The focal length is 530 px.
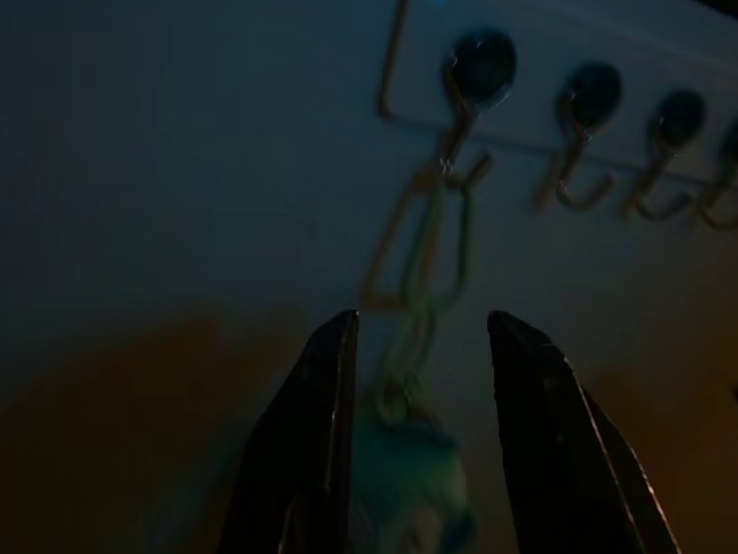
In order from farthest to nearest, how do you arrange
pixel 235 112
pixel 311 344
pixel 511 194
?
pixel 511 194 > pixel 235 112 > pixel 311 344

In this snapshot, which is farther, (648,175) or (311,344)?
(648,175)

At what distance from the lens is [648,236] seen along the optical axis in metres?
0.196

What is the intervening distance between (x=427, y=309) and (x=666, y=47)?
11.0 cm

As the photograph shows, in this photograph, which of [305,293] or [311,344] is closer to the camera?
[311,344]

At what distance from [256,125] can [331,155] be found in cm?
2.1

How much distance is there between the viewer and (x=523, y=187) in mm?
161

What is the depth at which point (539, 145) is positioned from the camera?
0.156 meters

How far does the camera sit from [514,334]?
9.4 centimetres

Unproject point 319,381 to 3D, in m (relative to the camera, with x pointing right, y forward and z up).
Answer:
(-0.008, 0.084, -0.017)

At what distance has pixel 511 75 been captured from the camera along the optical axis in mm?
140

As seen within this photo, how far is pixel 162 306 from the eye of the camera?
0.135m

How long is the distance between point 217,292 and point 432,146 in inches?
2.74

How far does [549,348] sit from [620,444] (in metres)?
0.020

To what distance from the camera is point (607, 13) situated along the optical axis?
0.144m

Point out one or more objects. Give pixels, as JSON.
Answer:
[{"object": "ring", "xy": [416, 257]}, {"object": "charm", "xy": [409, 487]}]

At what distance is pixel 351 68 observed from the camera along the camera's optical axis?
12.5 cm

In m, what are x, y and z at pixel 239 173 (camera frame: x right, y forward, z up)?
(-0.031, 0.127, 0.025)
